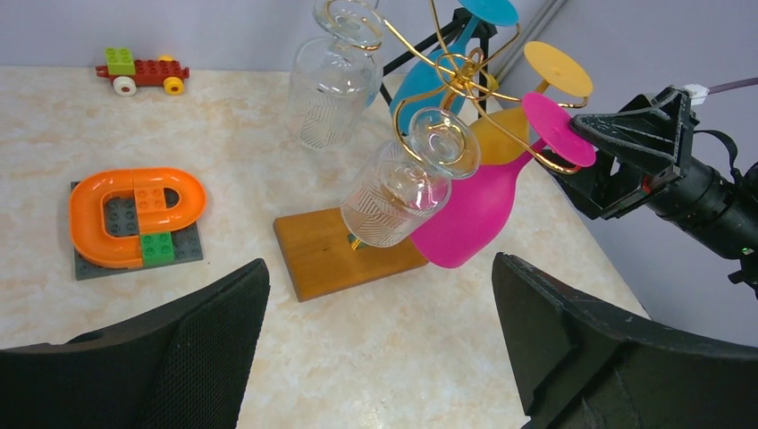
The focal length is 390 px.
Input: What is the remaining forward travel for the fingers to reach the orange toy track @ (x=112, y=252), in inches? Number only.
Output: 6.3
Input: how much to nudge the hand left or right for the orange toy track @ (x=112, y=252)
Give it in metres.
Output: left: 0.303
